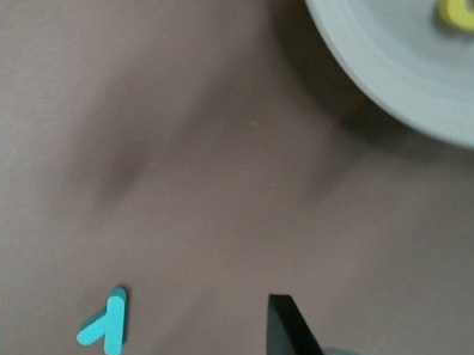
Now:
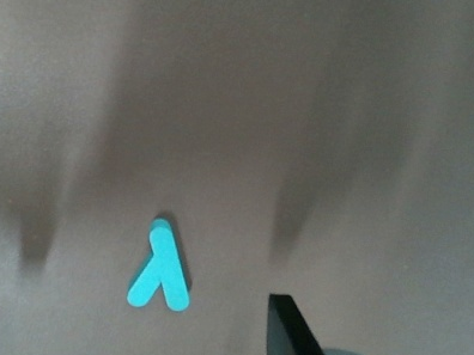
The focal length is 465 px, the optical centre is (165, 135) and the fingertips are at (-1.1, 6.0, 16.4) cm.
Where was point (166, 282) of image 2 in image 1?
[109, 334]
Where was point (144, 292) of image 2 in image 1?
[90, 336]
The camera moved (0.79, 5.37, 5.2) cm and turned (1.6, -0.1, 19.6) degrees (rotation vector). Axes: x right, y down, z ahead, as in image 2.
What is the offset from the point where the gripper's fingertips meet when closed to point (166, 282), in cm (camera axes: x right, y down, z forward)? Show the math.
Match in image 1: (109, 334)
Lens distortion: small
Without the rotation = (109, 334) rotated by (-1.6, 0.1, -19.6) degrees = (182, 357)
Disparity in y = 357 - 282 = 75 px
Pixels from centre = 357 - 135 = 222 px
Depth = (focal length × move down - pixels from centre × move ahead) / disparity = (465 × 5.37 - 222 × 5.2) / 75 = (2497.05 - 1154.4) / 75 = 1342.65 / 75 = 17.9 cm
Right of the camera = (x - centre x) × depth / focal length = (166 - 165) × 17.9 / 465 = 0.0 cm
Down from the camera = (y - centre y) × depth / focal length = (282 - 135) × 17.9 / 465 = 5.7 cm
From the fingertips = (right, down, depth) - fingertips = (0.0, 5.7, 17.9) - (-1.1, 6.0, 16.4) = (1.1, -0.3, 1.5) cm
Between the fingers? no
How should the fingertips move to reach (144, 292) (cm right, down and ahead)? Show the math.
Match in image 1: (90, 336)
Lens distortion: small
Without the rotation = (90, 336) rotated by (-1.6, 0.1, -19.6) degrees = (165, 365)
Disparity in y = 365 - 292 = 73 px
Pixels from centre = 365 - 135 = 230 px
Depth = (focal length × move down - pixels from centre × move ahead) / disparity = (465 × 5.37 - 230 × 5.2) / 73 = (2497.05 - 1196) / 73 = 1301.05 / 73 = 17.8 cm
Right of the camera = (x - centre x) × depth / focal length = (144 - 165) × 17.8 / 465 = -0.8 cm
Down from the camera = (y - centre y) × depth / focal length = (292 - 135) × 17.8 / 465 = 6.0 cm
From the fingertips = (right, down, depth) - fingertips = (-0.8, 6.0, 17.8) - (-1.1, 6.0, 16.4) = (0.3, 0.0, 1.4) cm
Between the fingers? maybe
